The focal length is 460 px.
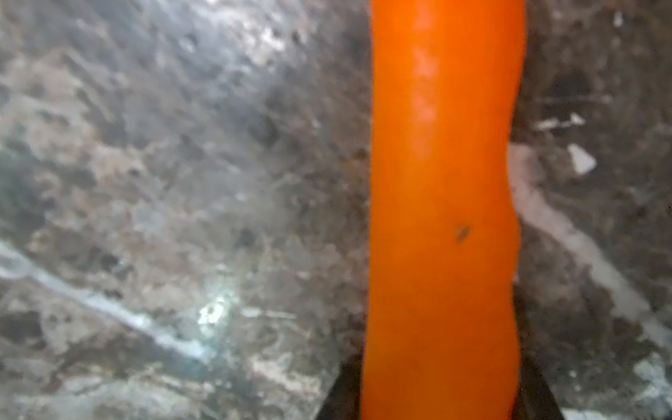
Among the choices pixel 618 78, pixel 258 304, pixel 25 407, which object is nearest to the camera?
pixel 618 78

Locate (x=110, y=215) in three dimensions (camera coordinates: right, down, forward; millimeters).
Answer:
(-35, 0, 86)

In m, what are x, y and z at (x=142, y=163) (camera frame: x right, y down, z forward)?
(-0.029, -0.008, 0.079)

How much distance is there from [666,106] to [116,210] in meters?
0.089

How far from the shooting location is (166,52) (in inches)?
2.66

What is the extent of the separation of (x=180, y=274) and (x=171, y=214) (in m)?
0.012

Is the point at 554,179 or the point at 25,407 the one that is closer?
the point at 554,179

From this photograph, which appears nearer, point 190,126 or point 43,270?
point 190,126

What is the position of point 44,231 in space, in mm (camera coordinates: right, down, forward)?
(-46, 2, 89)

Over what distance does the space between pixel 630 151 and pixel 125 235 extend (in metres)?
0.085

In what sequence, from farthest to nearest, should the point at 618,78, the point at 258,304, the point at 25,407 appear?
the point at 25,407 > the point at 258,304 > the point at 618,78

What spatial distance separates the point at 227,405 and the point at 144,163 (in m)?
0.056

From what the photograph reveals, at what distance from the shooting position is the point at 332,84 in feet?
0.217

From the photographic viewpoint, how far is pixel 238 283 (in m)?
0.091

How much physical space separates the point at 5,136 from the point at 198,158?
27 millimetres

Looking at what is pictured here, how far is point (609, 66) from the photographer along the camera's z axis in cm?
5.8

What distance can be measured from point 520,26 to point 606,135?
25mm

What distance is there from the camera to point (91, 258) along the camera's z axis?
0.092 m

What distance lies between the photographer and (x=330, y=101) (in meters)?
0.068

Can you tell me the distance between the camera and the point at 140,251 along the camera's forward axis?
0.090 m

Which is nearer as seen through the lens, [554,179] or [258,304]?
[554,179]

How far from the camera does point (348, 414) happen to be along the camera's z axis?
8.6 cm

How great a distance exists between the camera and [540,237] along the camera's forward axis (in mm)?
76
